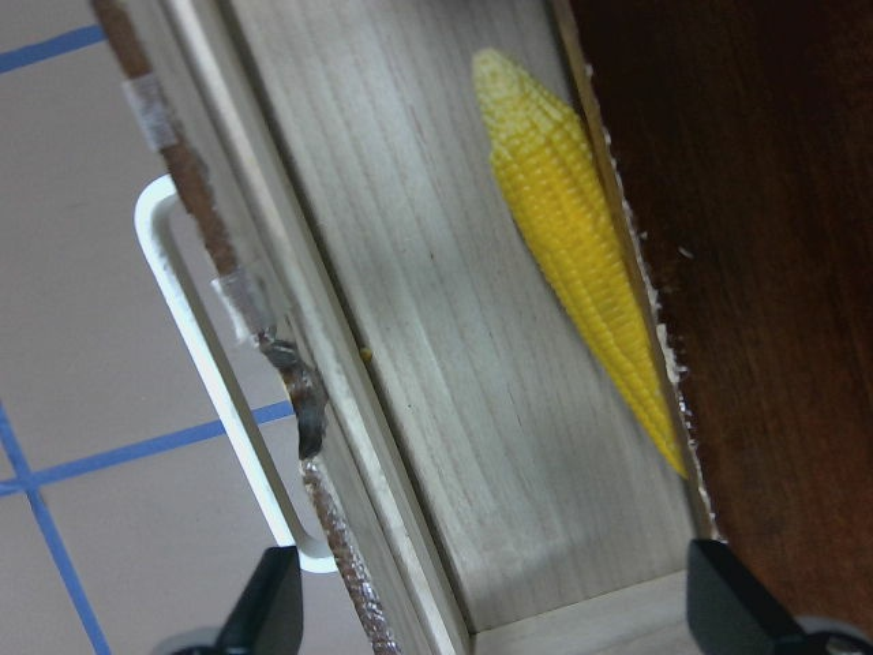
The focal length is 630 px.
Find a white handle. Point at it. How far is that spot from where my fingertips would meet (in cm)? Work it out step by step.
Where the fingertips would meet: at (489, 556), depth ≈ 16.0 cm
White handle: at (158, 197), depth ≈ 22.2 cm
Forward = object depth - fingertip depth = 22.2 - 16.0 = 6.2 cm
Right of the fingertips ≈ -11.1 cm
Down from the fingertips ≈ -10.4 cm
Straight-line distance = √(forward² + right² + down²) = √(6.2² + (-11.1)² + (-10.4)²) = 16.4 cm
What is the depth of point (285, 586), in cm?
13.2
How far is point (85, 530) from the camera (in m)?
0.411
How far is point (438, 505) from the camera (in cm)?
28.4
